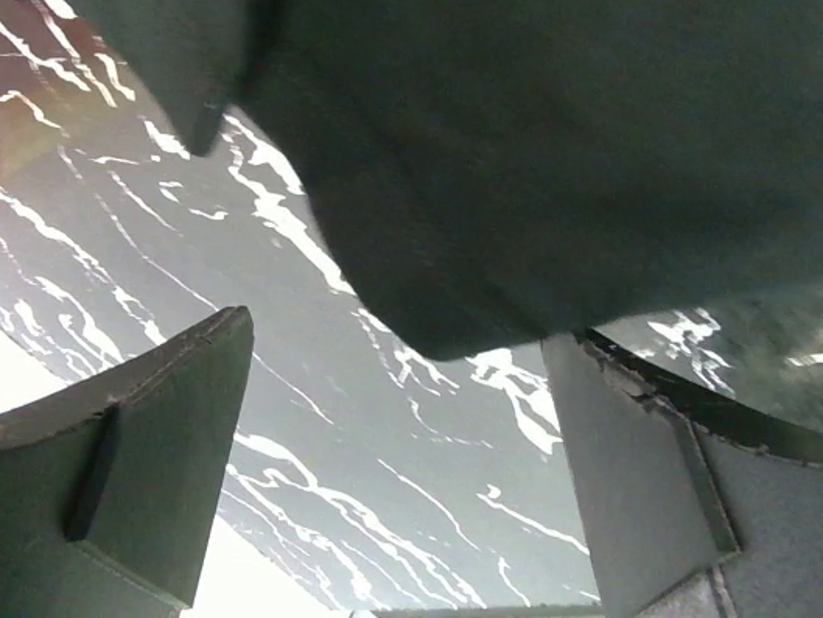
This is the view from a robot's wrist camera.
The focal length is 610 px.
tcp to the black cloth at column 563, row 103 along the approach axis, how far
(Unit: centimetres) 1.5 cm
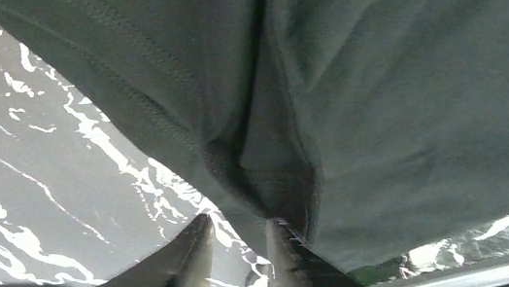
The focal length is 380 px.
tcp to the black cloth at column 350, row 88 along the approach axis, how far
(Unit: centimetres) 4.1 cm
